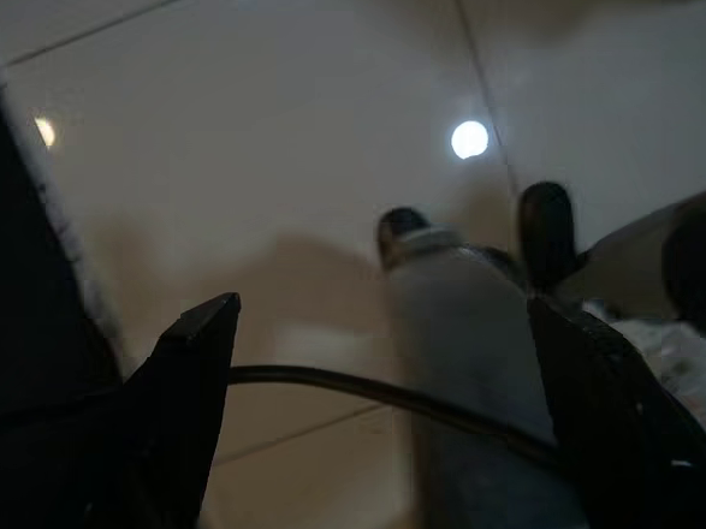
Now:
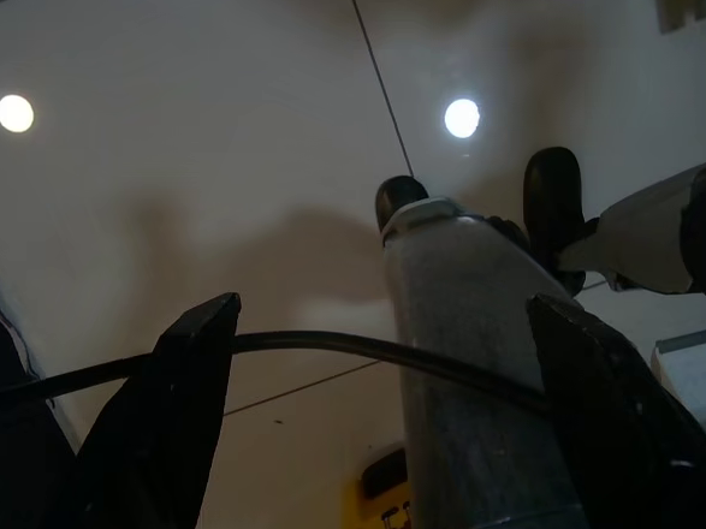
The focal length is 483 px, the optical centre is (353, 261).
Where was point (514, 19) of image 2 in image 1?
[624, 27]
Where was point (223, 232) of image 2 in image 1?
[337, 237]
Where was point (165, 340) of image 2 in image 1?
on the gripper
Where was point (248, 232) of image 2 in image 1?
[362, 237]
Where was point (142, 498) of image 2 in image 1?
on the gripper
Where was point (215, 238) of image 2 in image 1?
[330, 243]
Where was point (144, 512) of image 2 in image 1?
on the gripper
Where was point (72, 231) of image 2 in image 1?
[186, 237]
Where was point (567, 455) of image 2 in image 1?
on the gripper
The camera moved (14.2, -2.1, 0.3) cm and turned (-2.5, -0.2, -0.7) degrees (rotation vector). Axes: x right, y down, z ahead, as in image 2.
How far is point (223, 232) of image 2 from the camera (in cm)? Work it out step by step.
In image 1: (337, 237)
Lens distortion: small
With the camera's turn undone = (337, 237) rotated by (2.5, 0.2, 0.7) degrees = (339, 216)
Shift in x = 339 − 223 = 116 px
Pixels from centre = 339 − 353 = -14 px
Depth = (focal length × move right − pixels from centre × move ahead) / shift = (483 × 14.2 − (-14) × 0.3) / 116 = (6858.6 − (-4.2)) / 116 = 6862.8 / 116 = 59.2 cm
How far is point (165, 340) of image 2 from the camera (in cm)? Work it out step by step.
In image 1: it moves with the camera, so can't triangulate
Depth by eye ≈ 8.5 cm
